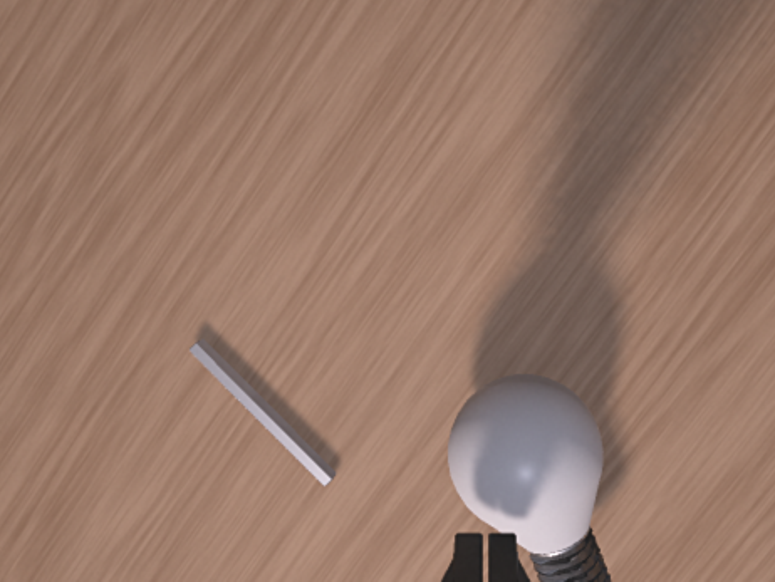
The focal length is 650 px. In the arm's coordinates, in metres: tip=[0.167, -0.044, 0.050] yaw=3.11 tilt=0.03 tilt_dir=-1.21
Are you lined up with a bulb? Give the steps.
Bulb: pixel (532, 472)
Spot straight below the gripper: (486, 521)
Error right in the picture ≈ 0.010 m
Error up in the picture ≈ 0.014 m
Picture right, in the arm's axes = (cos(yaw), sin(yaw)) = (cos(3.11), sin(3.11)) = (-1.000, 0.032)
Picture up, in the arm's axes = (-sin(yaw), cos(yaw)) = (-0.032, -1.000)
Move = error right × picture right + error up × picture up = 0.010 × (-1.000, 0.032) + 0.014 × (-0.032, -1.000) = (-0.010, -0.014) m
New position = tip + move = (0.167, -0.044) + (-0.010, -0.014) = (0.157, -0.058) m
Length of the move = √((-0.010)² + (-0.014)²) = 0.017 m
Lined up (within 0.02 m)? 0.017 < 0.02, so yes
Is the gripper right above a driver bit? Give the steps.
Driver bit: pixel (262, 411)
Spot straight below the gripper: (486, 521)
Error right in the picture ≈ -0.060 m
Error up in the picture ≈ 0.018 m
Picture right, in the arm's axes = (cos(yaw), sin(yaw)) = (cos(3.11), sin(3.11)) = (-1.000, 0.032)
Picture up, in the arm's axes = (-sin(yaw), cos(yaw)) = (-0.032, -1.000)
Move = error right × picture right + error up × picture up = -0.060 × (-1.000, 0.032) + 0.018 × (-0.032, -1.000) = (0.059, -0.020) m
New position = tip + move = (0.167, -0.044) + (0.059, -0.020) = (0.226, -0.064) m
Length of the move = √(0.059² + (-0.020)²) = 0.062 m
Lined up (within 0.02 m)? 0.062 ≥ 0.02, so no
